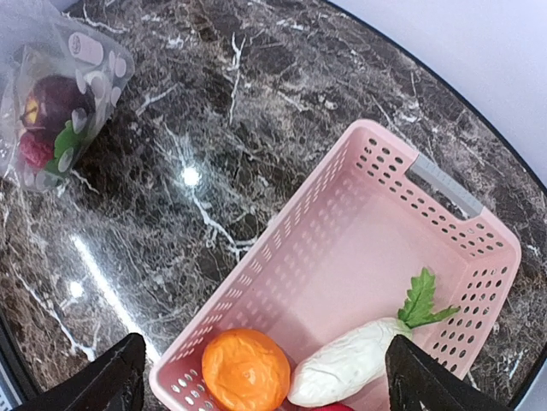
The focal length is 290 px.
Question: What is the distance between the camera and the point at (416, 329) in inches?
Answer: The point at (416, 329) sits 10.3 inches from the camera.

Question: Any idea how far the point at (264, 202) is from the point at (233, 12) in inches?
Answer: As the crow flies, the point at (264, 202) to the point at (233, 12) is 13.1 inches.

Question: From where this photo was taken, how far away is the point at (64, 215) in inches?
Answer: From the viewpoint of this photo, the point at (64, 215) is 12.6 inches away.

Question: What depth does the camera see the point at (260, 195) at in inches?
Answer: Along the camera's viewing axis, the point at (260, 195) is 12.5 inches out.

